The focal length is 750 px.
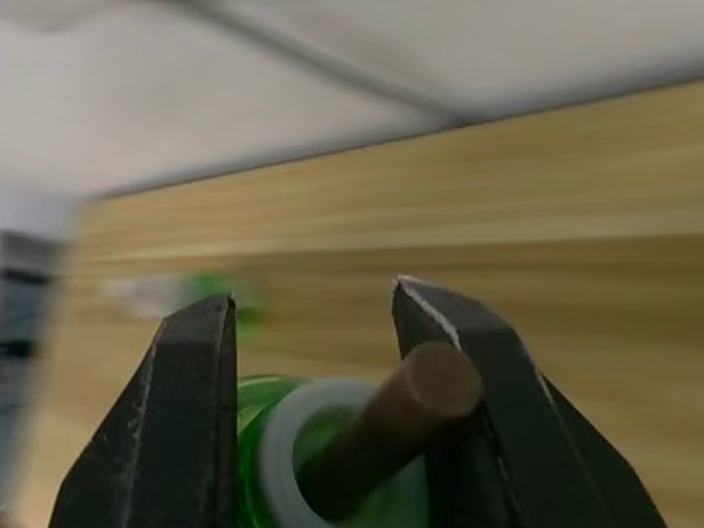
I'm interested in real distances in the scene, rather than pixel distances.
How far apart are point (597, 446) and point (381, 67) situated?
266 millimetres

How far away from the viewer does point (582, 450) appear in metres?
0.072

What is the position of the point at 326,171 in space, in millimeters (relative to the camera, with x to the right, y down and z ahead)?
(-15, -51, 419)

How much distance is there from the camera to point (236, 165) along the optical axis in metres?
0.493

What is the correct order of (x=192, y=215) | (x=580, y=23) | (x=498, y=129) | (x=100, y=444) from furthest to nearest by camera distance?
(x=192, y=215)
(x=498, y=129)
(x=580, y=23)
(x=100, y=444)

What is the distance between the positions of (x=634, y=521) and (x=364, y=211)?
0.325m

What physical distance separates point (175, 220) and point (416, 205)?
9.22 inches

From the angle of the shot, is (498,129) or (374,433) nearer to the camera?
(374,433)

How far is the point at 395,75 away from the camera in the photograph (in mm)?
327

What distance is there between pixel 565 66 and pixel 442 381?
0.261 metres

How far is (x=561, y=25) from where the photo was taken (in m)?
0.275

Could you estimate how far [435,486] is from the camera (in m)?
0.083

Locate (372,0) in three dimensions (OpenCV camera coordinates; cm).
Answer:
(0.7, -9.3, 26.6)

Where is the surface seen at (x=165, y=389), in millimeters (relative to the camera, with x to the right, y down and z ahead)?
(-18, 12, 71)

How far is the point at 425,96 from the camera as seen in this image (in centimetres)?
34.5

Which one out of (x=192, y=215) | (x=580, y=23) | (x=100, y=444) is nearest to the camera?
(x=100, y=444)

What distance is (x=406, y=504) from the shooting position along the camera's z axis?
0.272 feet

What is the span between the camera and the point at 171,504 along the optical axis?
62 mm

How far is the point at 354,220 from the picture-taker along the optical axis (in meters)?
0.391

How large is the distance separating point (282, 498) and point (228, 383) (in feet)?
0.048

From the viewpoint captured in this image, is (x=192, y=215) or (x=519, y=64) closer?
(x=519, y=64)

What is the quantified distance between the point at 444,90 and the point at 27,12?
181mm

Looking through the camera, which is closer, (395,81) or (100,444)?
(100,444)
